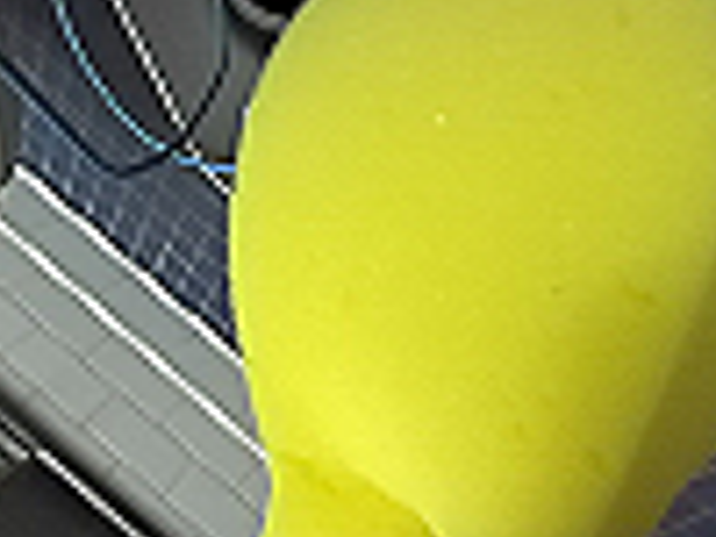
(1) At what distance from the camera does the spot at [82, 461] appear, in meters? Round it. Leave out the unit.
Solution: 1.10
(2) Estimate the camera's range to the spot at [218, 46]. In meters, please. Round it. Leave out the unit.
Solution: 0.43
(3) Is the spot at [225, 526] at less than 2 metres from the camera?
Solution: yes
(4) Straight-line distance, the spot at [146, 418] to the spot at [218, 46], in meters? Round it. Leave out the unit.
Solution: 0.93
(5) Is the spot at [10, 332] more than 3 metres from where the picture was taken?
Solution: no
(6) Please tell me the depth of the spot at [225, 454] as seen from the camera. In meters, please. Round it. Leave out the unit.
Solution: 1.21
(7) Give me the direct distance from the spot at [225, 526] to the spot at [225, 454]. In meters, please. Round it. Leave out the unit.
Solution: 0.14
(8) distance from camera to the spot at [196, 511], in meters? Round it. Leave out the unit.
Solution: 1.12
